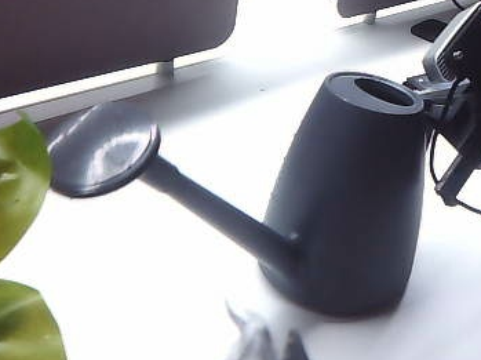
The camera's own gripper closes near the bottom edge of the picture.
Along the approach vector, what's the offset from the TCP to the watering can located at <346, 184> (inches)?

12.3 in.

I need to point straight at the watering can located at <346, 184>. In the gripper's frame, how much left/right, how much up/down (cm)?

1.4 cm right; 19.8 cm down.

